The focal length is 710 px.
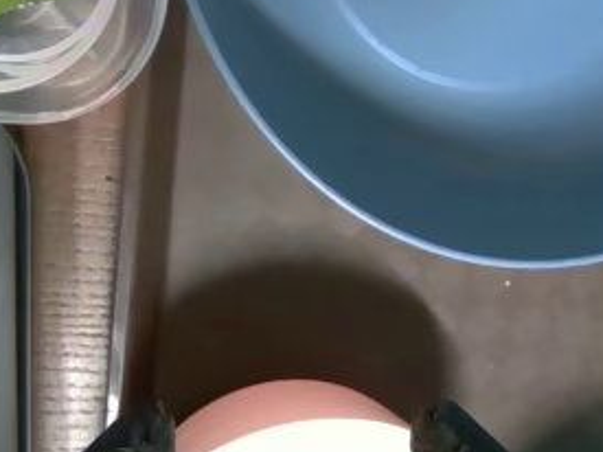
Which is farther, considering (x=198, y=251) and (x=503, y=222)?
(x=198, y=251)

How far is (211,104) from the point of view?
207mm

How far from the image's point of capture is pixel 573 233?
0.197 meters

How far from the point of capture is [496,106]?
8.85 inches

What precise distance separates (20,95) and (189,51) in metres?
0.105

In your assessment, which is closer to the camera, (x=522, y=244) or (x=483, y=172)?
(x=522, y=244)

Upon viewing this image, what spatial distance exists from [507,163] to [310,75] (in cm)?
6.7

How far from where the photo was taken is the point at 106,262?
0.696ft

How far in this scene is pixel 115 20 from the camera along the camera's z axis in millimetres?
99

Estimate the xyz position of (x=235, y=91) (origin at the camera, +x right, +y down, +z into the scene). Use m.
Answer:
(-0.015, -0.030, 0.159)

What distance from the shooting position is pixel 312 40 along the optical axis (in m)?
0.206

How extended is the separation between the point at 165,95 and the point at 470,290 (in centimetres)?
12.0

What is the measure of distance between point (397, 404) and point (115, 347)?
0.321 ft

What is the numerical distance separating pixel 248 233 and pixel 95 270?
0.047 metres

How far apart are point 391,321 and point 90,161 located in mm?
109

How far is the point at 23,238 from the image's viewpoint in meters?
0.205

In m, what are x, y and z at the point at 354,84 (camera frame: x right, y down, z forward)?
(0.015, -0.042, 0.210)

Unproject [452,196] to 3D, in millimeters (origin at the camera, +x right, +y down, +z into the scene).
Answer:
(42, -8, 199)

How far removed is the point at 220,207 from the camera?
0.216m

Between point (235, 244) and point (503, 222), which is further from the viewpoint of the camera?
point (235, 244)

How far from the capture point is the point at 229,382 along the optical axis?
232 millimetres
